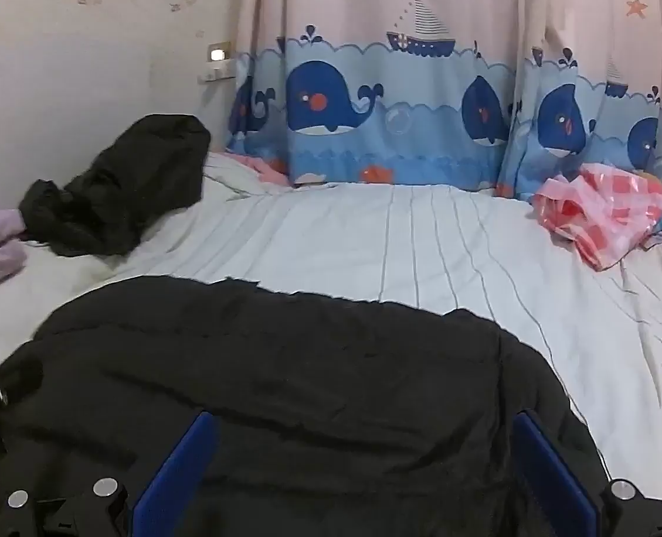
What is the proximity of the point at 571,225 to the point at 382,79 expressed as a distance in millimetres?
641

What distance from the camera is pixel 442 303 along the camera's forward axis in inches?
20.37

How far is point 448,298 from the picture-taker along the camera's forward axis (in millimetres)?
526

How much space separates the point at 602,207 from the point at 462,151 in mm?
441

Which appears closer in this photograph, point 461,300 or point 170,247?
point 461,300

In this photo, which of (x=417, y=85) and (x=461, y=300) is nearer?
(x=461, y=300)

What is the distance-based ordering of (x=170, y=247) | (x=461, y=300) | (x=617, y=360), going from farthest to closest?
(x=170, y=247) > (x=461, y=300) > (x=617, y=360)

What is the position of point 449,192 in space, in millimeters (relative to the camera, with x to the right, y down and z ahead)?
(304, -203, 897)

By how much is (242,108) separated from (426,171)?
24.35 inches

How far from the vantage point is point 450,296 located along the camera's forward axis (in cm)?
53.0

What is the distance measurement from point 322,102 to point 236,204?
0.389 meters

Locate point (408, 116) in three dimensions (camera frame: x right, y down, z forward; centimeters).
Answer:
(21.4, -44.2, 96.1)

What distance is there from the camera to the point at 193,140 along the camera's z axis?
839mm

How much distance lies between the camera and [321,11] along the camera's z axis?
868mm

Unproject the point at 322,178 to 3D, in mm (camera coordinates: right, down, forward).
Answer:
(-27, -265, 1049)

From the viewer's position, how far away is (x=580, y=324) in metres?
0.432

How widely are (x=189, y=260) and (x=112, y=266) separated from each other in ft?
0.534

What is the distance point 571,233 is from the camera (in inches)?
25.33

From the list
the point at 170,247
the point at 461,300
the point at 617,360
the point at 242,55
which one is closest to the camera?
the point at 617,360

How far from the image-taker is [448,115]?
0.943 m

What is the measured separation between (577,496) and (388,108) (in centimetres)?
104.6

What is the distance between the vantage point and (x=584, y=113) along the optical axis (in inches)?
30.07
